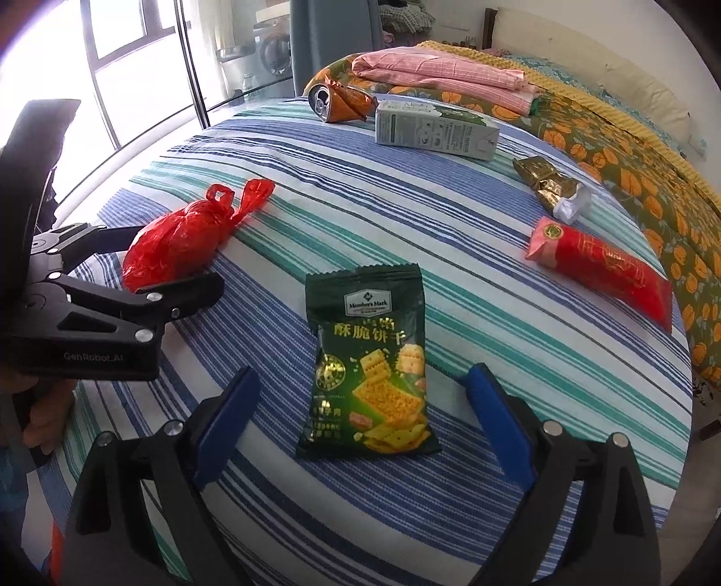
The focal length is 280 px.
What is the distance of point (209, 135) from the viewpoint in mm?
308

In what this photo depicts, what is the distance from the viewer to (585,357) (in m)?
0.113

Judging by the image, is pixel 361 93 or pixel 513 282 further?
pixel 361 93

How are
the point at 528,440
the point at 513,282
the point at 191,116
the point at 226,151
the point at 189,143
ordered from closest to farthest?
the point at 528,440 → the point at 513,282 → the point at 226,151 → the point at 189,143 → the point at 191,116

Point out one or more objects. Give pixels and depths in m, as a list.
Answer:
- green cracker packet [367, 361]: 0.103 m

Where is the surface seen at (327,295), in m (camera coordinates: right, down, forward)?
(-0.014, -0.002, 0.123)

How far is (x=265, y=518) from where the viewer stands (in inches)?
3.11

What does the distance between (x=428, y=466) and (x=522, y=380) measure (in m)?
0.059

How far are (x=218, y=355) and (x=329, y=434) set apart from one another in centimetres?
7.1

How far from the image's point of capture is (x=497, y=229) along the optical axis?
0.169 meters

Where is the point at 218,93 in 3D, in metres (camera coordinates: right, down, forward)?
(-1.460, -2.116, 1.988)

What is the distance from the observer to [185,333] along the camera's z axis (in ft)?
0.421

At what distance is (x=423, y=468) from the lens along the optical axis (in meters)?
0.092

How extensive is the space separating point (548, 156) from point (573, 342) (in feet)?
0.899

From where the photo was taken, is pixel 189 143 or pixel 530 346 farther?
pixel 189 143

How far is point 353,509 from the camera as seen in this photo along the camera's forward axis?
0.083m

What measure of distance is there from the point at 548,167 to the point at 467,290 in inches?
6.62

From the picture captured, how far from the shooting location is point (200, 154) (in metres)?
0.265
